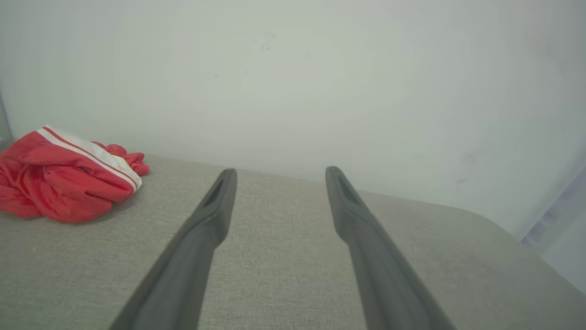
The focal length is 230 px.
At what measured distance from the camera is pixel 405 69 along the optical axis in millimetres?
595

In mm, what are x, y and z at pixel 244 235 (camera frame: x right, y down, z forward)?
(-65, 106, 309)

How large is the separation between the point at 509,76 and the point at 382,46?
420mm

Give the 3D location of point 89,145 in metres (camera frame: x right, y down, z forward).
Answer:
(-0.276, -0.017, 0.295)

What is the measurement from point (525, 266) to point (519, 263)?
0.011 m

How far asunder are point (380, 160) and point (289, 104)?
335 mm

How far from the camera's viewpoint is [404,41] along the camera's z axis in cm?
56.5

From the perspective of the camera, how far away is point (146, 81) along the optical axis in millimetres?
544

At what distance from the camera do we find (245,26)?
51.8 cm

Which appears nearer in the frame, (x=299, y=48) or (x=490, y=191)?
(x=299, y=48)

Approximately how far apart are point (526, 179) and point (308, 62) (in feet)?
3.096

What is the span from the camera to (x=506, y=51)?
23.60 inches

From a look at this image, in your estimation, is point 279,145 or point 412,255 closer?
point 412,255

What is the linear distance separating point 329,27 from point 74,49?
60.7cm

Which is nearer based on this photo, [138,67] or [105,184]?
[105,184]

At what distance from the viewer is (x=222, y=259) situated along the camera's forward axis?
0.877 feet

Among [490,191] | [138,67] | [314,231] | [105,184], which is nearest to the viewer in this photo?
[105,184]

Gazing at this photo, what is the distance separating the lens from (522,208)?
873 mm

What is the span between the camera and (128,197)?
29.9 cm

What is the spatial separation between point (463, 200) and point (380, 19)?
2.317 feet

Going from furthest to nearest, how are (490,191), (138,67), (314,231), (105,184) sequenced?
(490,191)
(138,67)
(314,231)
(105,184)

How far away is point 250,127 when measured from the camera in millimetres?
617

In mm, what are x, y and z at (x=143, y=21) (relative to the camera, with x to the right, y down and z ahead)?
(-337, -311, 492)
